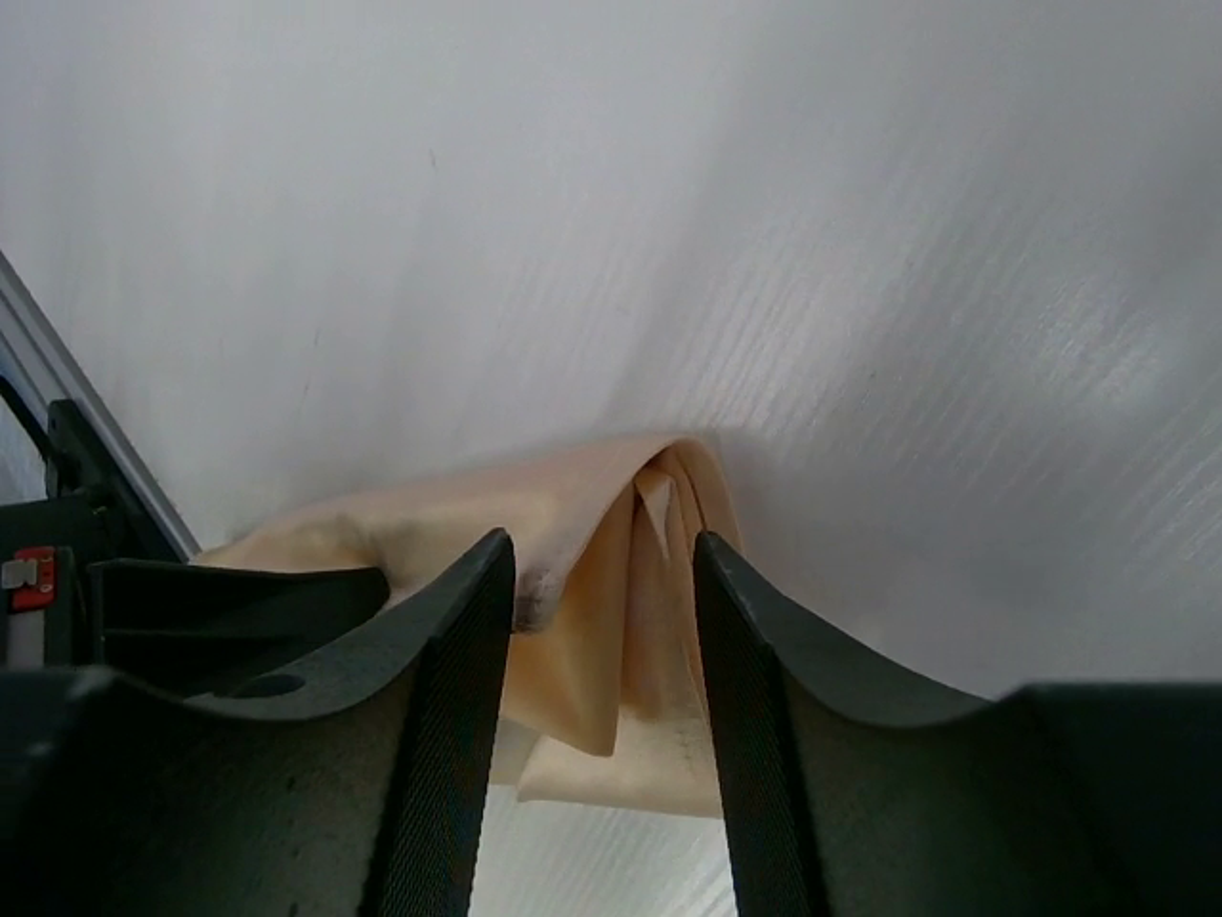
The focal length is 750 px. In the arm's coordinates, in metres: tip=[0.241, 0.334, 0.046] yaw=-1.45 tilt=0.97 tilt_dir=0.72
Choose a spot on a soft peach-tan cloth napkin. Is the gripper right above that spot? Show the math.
Soft peach-tan cloth napkin: at (604, 721)
Going straight down, the gripper lands at: (606, 546)
Offset right in the picture ≈ -0.003 m
Offset up in the picture ≈ -0.040 m
Picture right, in the arm's axes = (cos(yaw), sin(yaw)) = (cos(-1.45), sin(-1.45)) = (0.121, -0.993)
Picture up, in the arm's axes = (-sin(yaw), cos(yaw)) = (0.993, 0.121)
Move = offset right * picture right + offset up * picture up = -0.003 * (0.121, -0.993) + (-0.040) * (0.993, 0.121) = (-0.040, -0.002) m
New position = tip + move = (0.241, 0.334) + (-0.040, -0.002) = (0.201, 0.332) m
Length of the move = sqrt((-0.040)^2 + (-0.002)^2) = 0.040 m
Lined up (within 0.02 m)? 0.040 >= 0.02, so no
